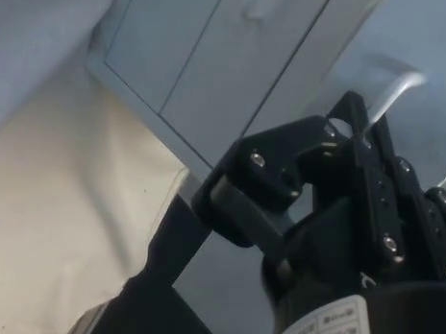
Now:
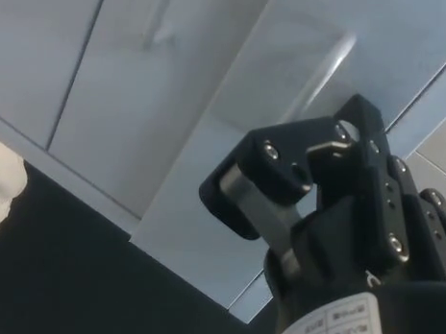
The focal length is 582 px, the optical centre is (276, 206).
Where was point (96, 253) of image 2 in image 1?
out of view
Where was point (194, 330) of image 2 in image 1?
out of view
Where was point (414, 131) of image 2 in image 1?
out of view
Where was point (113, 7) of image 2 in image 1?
[300, 62]
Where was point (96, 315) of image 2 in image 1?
out of view
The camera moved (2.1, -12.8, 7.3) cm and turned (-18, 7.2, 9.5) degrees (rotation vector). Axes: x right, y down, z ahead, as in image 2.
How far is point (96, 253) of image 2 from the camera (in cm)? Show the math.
Same point in image 1: out of view, so can't triangulate
Depth ~ 117.4 cm
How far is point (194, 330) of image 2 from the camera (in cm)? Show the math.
Same point in image 1: out of view, so can't triangulate
Depth ~ 119.3 cm
